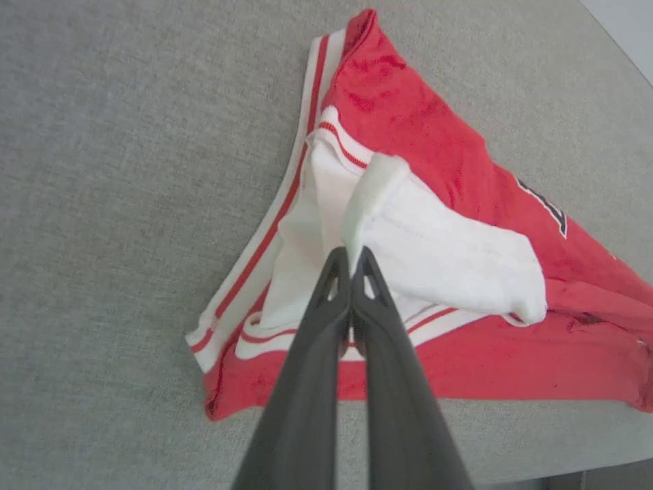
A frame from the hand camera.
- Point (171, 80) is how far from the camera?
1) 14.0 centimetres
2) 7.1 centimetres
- 1
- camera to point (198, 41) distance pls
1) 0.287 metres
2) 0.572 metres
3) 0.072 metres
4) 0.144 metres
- 4
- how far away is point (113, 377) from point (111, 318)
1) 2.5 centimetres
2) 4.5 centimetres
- 1
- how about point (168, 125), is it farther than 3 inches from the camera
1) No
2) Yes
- 2
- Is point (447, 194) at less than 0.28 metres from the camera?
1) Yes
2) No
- 1
